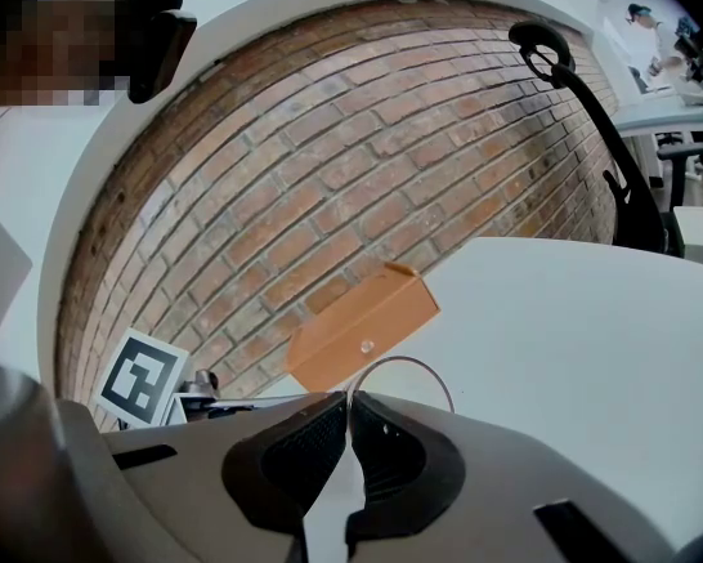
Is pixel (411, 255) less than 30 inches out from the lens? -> Yes.
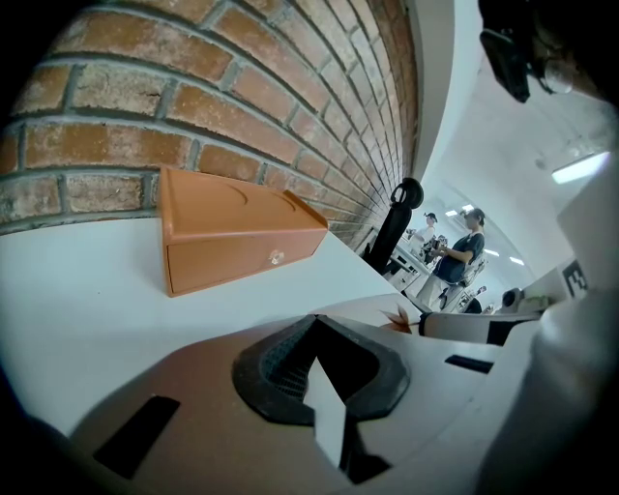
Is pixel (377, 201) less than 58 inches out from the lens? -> Yes.
